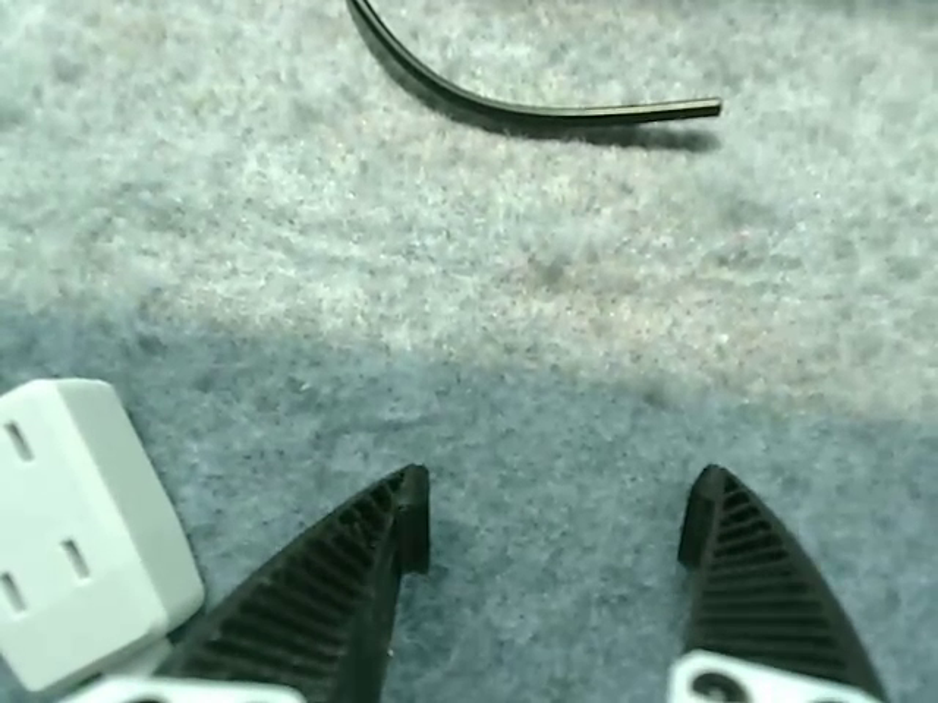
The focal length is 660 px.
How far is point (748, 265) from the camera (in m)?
0.134
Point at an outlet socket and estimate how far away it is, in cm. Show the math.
Position in the image: (74, 520)
Edge pixels: (102, 381), (102, 670)
Size in pixels = 670 - 381 = 289 px
Physical size ≈ 5.1 cm
Depth = focal length * physical size / size in pixels = 660 * 5.1 / 289 = 11.6 cm
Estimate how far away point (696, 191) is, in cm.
13.8
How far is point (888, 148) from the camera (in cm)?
13.6
